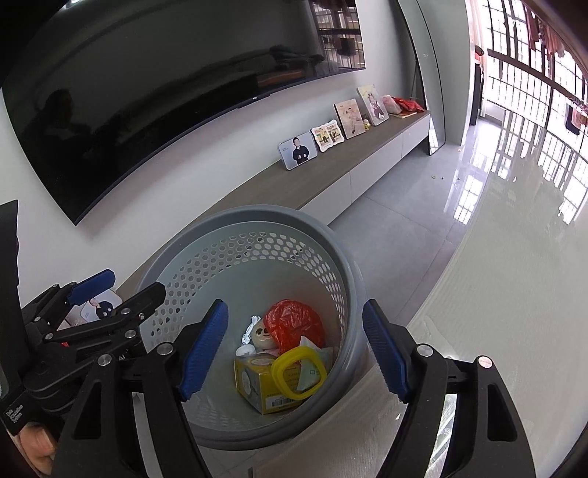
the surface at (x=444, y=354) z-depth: 11.6 cm
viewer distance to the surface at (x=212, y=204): 90.0 cm
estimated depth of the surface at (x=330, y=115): 103.9 cm
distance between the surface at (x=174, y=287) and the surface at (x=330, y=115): 112.9 cm
